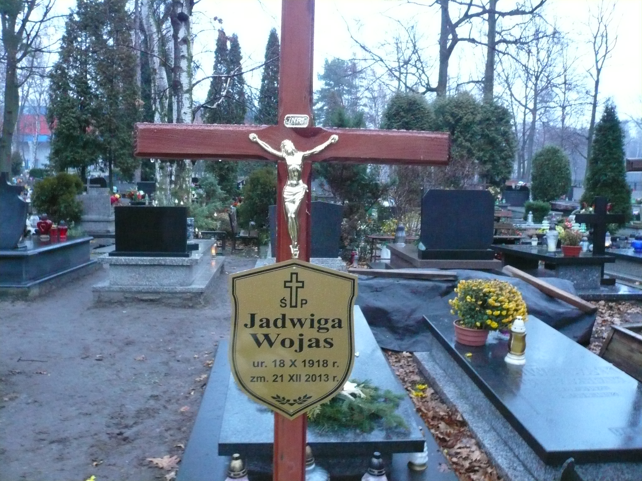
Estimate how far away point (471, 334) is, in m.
3.092
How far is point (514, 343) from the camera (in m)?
2.748
